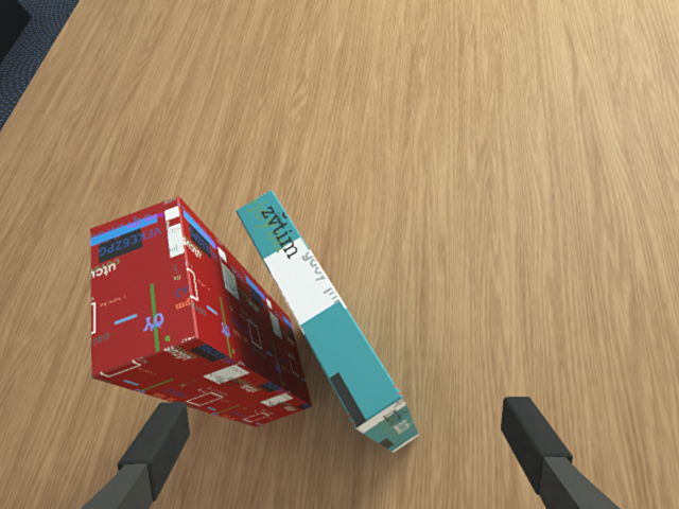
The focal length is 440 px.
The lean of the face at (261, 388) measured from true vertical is 0 deg.
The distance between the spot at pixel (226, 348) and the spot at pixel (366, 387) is 74 mm.
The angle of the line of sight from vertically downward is 30 deg.
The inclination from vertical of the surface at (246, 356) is 0 deg.
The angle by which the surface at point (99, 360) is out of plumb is 90 deg.
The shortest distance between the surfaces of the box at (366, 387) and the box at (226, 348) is 21 mm.
